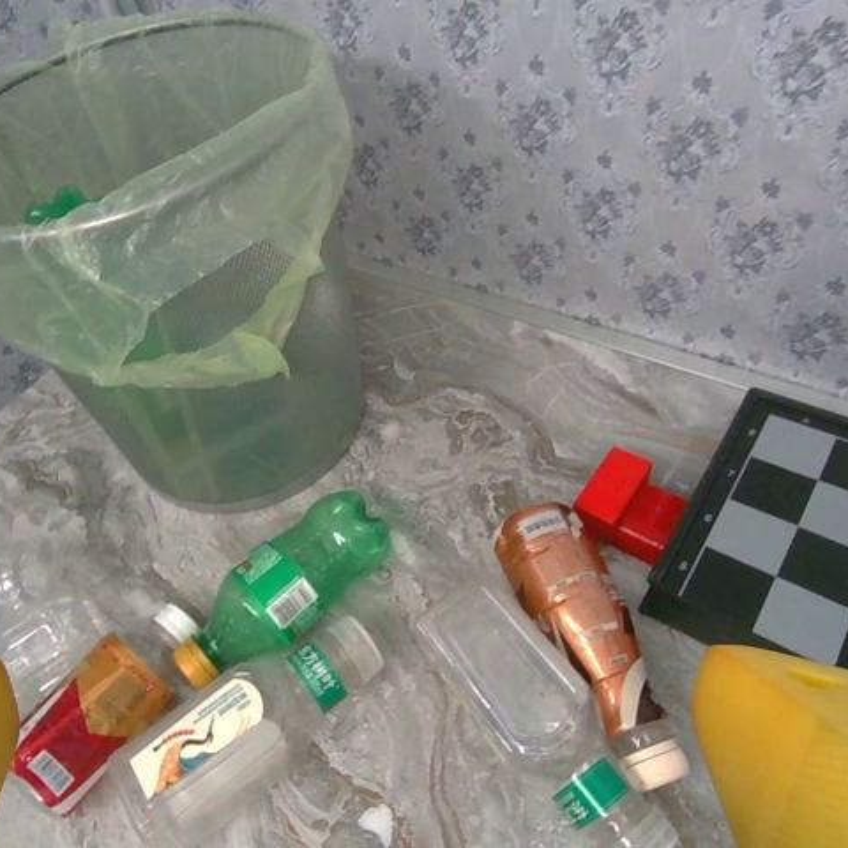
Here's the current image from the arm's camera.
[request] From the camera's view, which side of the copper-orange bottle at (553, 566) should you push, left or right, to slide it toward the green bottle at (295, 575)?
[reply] right
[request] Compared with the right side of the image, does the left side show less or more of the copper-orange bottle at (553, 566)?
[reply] less
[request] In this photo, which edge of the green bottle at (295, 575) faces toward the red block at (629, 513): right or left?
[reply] right
